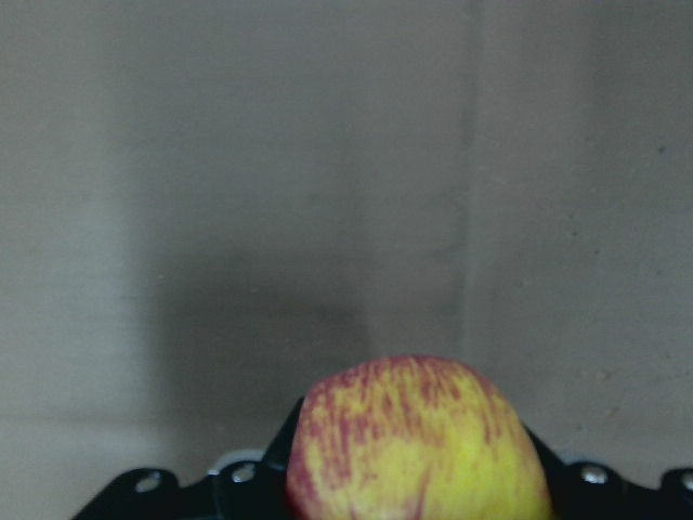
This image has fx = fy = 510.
The distance from the camera to the spot at pixel [482, 327] is 18.0 centimeters.
The spot at pixel [495, 182] lies at roughly 17.0 centimeters from the camera.
The z-distance from the camera to the spot at pixel [510, 334] is 18.0 centimeters.
Looking at the spot at pixel [349, 238] and the spot at pixel [450, 449], the one further back is the spot at pixel [349, 238].
The spot at pixel [141, 139] appears at a camera distance of 17.4 centimeters.
The spot at pixel [18, 120] lies at roughly 17.5 centimeters from the camera.
The Euclidean distance from the spot at pixel [349, 238] to the spot at pixel [495, 182] measures 5.3 centimeters.
